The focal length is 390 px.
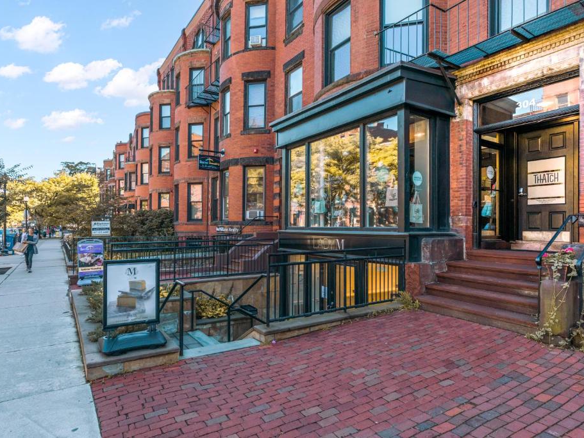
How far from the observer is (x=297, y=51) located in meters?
13.6

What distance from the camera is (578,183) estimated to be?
7.08m

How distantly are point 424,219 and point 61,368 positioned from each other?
683cm

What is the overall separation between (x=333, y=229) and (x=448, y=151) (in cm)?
320

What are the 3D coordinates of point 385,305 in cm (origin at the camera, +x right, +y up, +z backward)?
(171, -159, -712)

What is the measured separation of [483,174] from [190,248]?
22.9ft

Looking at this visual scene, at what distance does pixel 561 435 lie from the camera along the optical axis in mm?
3144

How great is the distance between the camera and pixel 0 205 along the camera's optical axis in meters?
15.5

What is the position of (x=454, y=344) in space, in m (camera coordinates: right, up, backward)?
(2.17, -1.68, -5.22)

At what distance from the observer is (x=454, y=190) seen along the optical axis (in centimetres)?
822

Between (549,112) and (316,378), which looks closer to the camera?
(316,378)

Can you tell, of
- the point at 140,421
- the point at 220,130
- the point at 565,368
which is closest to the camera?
the point at 140,421

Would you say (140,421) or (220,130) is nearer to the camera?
(140,421)

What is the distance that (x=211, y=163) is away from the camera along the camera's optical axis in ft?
53.9

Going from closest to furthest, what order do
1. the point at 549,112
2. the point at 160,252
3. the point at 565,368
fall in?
1. the point at 565,368
2. the point at 549,112
3. the point at 160,252

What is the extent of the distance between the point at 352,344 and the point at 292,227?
632 cm

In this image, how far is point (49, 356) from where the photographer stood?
541cm

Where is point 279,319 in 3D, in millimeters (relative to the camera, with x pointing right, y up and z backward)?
(-207, -1595, -6110)

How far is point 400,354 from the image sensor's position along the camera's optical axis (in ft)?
16.3

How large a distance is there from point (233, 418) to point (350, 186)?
22.0 feet

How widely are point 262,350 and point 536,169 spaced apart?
677cm

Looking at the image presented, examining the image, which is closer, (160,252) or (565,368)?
(565,368)

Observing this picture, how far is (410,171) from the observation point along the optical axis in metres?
7.95
